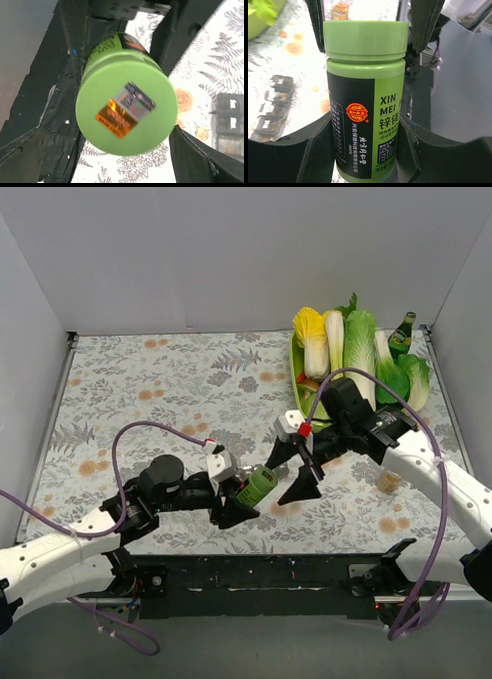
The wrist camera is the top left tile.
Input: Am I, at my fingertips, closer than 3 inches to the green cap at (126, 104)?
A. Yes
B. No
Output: A
